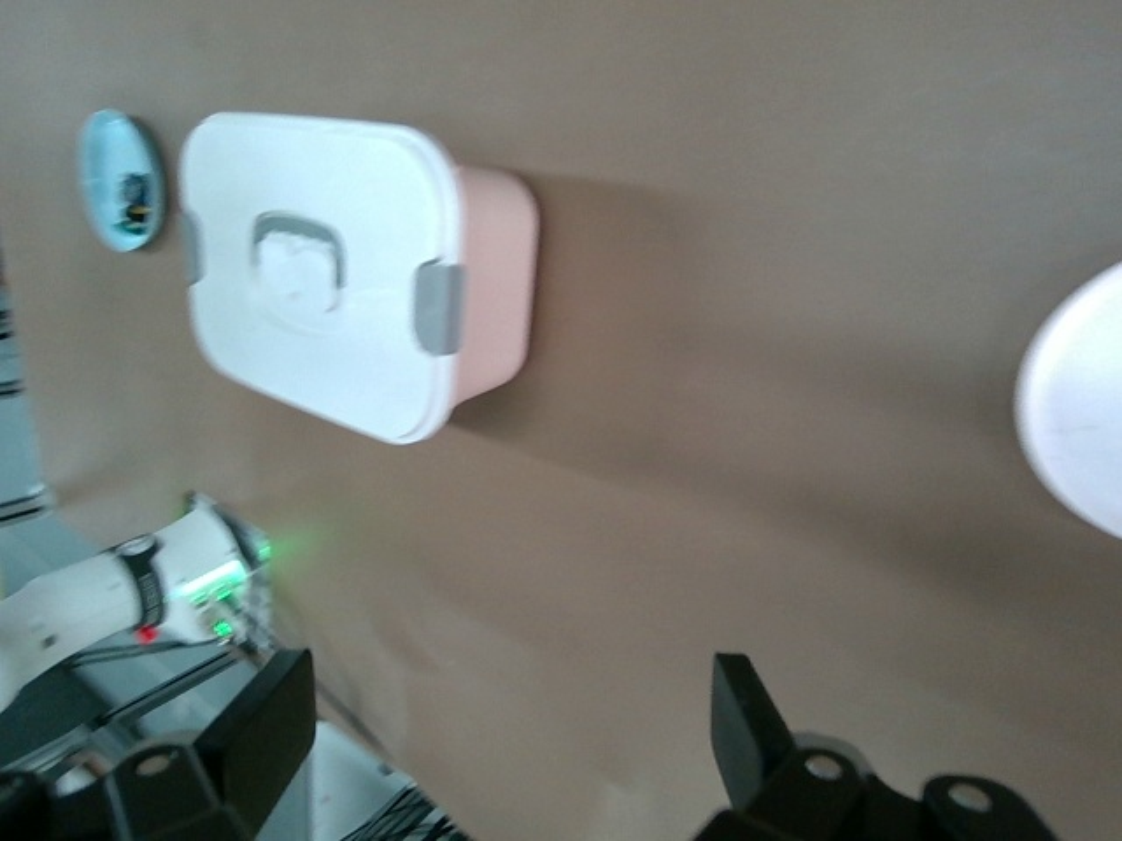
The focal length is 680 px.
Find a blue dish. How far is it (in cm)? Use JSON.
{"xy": [118, 158], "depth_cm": 94.9}
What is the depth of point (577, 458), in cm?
64.1
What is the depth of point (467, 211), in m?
0.492
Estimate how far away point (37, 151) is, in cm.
109.6
